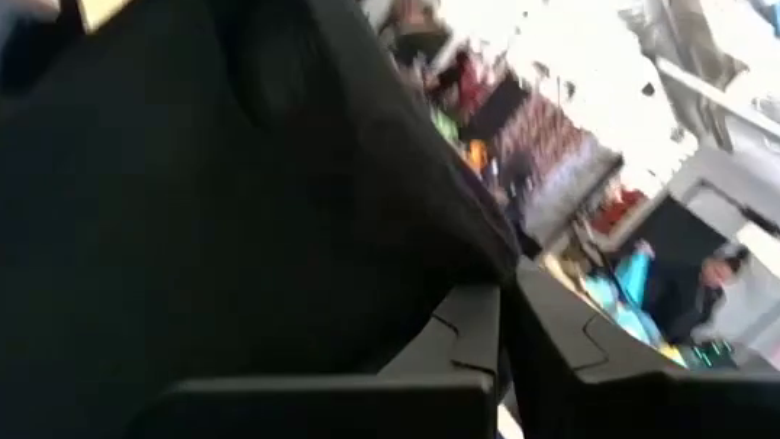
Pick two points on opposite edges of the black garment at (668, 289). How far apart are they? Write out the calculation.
Real size ≈ 52.8 cm
Opposite edges: (649, 270), (703, 324)
Apparent size = √((703 - 649)² + (324 - 270)²) = 76 px
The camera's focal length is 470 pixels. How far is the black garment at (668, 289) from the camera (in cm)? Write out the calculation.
Distance from the camera = focal length · real size / apparent size = 470 · 52.8 / 76 = 326.5 cm
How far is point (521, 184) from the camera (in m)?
4.014
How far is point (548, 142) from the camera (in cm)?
400.0
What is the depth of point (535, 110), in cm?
403.3
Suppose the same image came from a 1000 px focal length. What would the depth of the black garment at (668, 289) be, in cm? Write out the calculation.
Distance from the camera = focal length · real size / apparent size = 1000 · 52.8 / 76 = 694.7 cm
